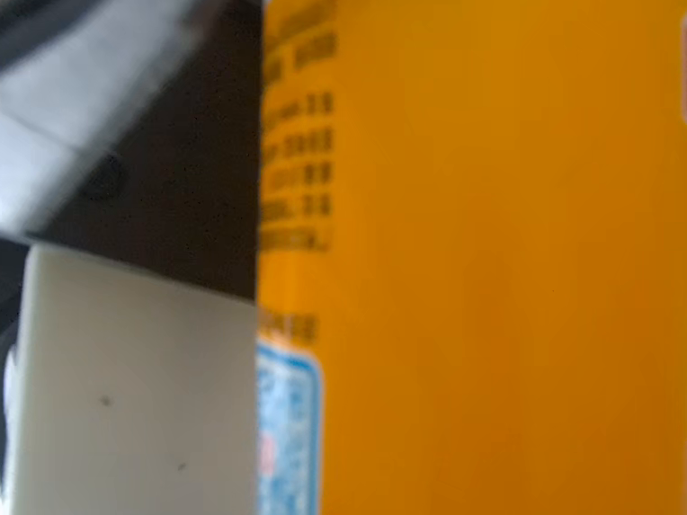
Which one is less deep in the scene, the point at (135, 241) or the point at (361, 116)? the point at (361, 116)
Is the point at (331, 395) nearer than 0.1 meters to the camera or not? yes
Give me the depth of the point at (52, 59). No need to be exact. 0.07 meters
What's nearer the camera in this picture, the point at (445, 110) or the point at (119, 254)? the point at (445, 110)
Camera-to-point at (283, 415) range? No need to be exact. 0.07 meters
